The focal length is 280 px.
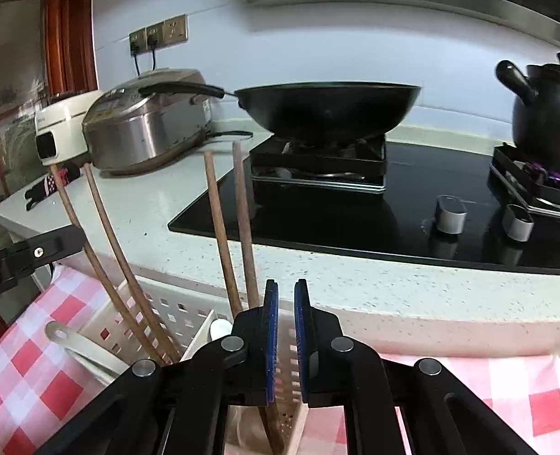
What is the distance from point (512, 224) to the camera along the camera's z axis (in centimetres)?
25.4

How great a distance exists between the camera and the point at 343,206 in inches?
14.45

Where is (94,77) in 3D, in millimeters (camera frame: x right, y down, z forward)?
(-761, -605, 841)

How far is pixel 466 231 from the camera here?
296 millimetres

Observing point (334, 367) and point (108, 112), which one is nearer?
point (334, 367)

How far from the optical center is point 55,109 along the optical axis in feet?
1.903

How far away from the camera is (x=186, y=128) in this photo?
0.601 metres

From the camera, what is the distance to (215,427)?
5.2cm

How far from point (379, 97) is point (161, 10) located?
82.3 centimetres

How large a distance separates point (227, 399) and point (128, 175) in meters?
0.629

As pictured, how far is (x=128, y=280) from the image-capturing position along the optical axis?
19.0 cm

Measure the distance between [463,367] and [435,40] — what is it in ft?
2.343

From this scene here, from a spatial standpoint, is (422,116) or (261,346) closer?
(261,346)

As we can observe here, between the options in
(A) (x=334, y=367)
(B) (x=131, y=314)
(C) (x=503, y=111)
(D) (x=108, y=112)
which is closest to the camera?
(A) (x=334, y=367)

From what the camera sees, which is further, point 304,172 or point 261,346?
point 304,172

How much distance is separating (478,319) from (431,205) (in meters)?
0.201

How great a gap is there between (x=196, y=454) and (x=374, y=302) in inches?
8.35

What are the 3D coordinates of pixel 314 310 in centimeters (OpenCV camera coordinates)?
(1.3, 3.2, 10.5)

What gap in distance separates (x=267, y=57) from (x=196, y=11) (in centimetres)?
29.0

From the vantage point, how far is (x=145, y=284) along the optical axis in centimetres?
19.6

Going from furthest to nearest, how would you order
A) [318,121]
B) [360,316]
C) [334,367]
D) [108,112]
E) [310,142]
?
[108,112] → [310,142] → [318,121] → [360,316] → [334,367]

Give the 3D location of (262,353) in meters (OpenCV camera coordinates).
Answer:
(-0.005, 0.038, 0.079)

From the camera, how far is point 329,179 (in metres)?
0.420
